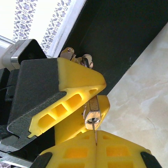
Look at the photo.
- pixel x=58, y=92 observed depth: 9 centimeters
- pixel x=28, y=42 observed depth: 16 centimeters
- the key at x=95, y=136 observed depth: 8 centimeters
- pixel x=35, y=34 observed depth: 68 centimeters
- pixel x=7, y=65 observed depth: 15 centimeters
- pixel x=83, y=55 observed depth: 15 centimeters
